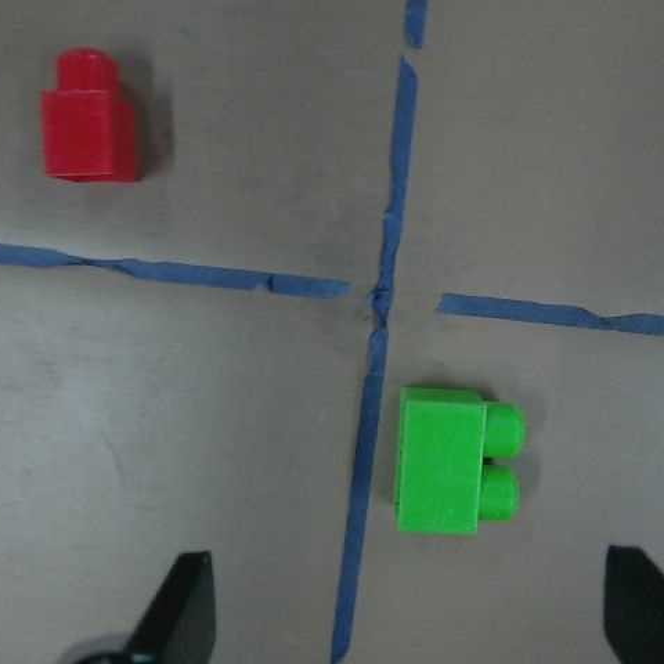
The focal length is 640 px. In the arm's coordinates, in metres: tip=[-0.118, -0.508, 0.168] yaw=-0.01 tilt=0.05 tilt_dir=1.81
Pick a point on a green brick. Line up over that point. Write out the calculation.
Green brick: pixel (448, 490)
Going straight down, the gripper lands at: (387, 425)
Error right in the picture ≈ 0.027 m
Error up in the picture ≈ -0.025 m
Picture right, in the arm's axes = (cos(yaw), sin(yaw)) = (cos(-0.01), sin(-0.01)) = (1.000, -0.010)
Picture up, in the arm's axes = (-sin(yaw), cos(yaw)) = (0.010, 1.000)
Move = error right × picture right + error up × picture up = 0.027 × (1.000, -0.010) + (-0.025) × (0.010, 1.000) = (0.027, -0.025) m
Target = tip + move = (-0.118, -0.508) + (0.027, -0.025) = (-0.091, -0.533) m
Length of the move = √(0.027² + (-0.025)²) = 0.037 m
Lined up to begin with (within 0.02 m)? 0.037 ≥ 0.02, so no
